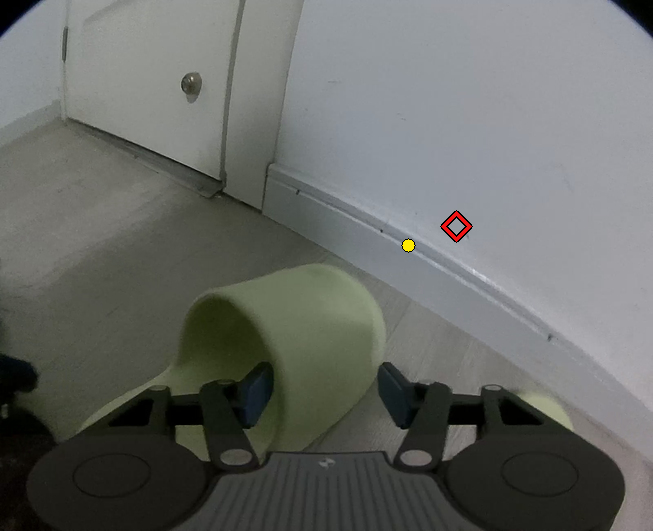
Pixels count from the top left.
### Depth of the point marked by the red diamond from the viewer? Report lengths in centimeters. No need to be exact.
27 centimeters

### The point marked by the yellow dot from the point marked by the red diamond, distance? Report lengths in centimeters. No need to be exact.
5 centimeters

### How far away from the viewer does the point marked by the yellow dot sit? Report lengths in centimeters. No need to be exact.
29 centimeters

